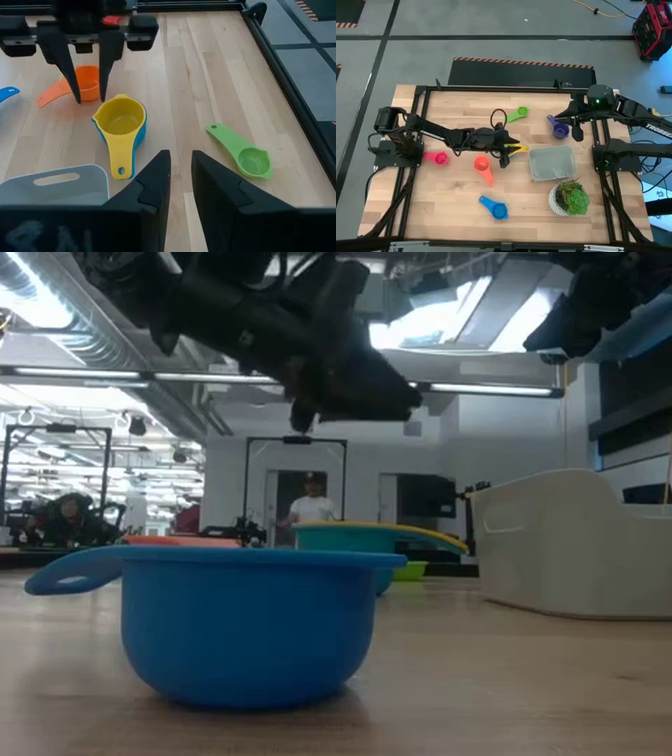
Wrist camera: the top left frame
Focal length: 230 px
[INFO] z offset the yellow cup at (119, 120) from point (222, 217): 13 inches
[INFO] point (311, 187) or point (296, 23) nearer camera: Point (311, 187)
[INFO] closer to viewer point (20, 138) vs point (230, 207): Point (230, 207)
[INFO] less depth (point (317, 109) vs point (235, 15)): Point (235, 15)
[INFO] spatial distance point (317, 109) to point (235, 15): 50 inches
